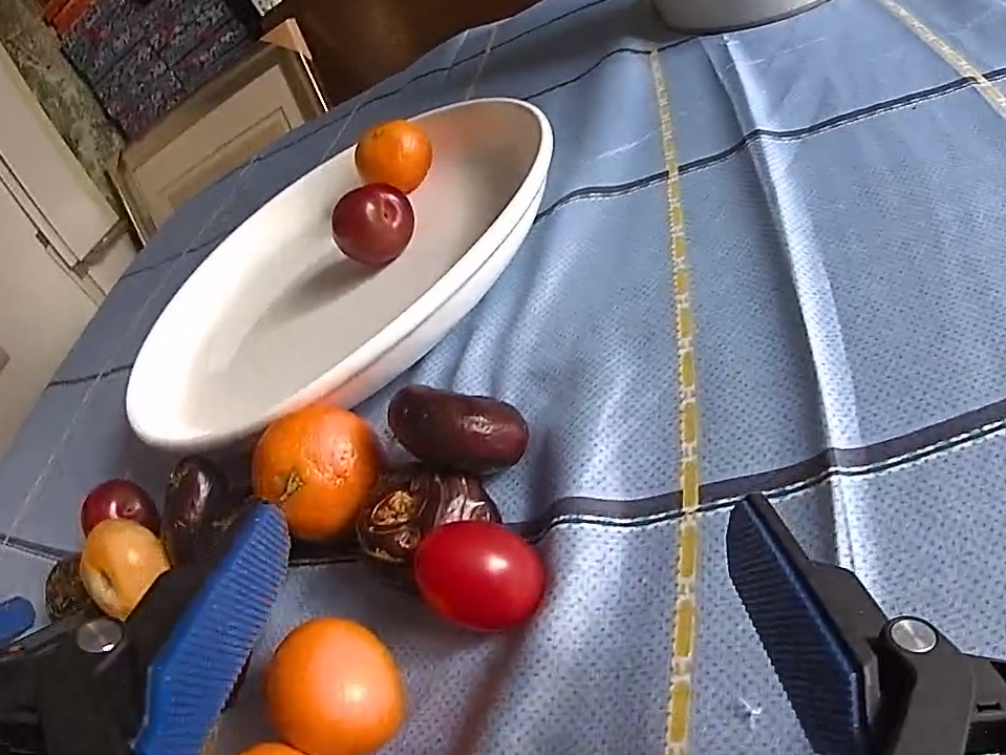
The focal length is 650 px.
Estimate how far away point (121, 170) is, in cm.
137.6
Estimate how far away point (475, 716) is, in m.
0.140
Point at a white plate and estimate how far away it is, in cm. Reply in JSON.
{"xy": [275, 323], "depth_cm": 34.2}
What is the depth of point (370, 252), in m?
0.316
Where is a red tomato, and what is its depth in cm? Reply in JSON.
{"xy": [479, 575], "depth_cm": 14.6}
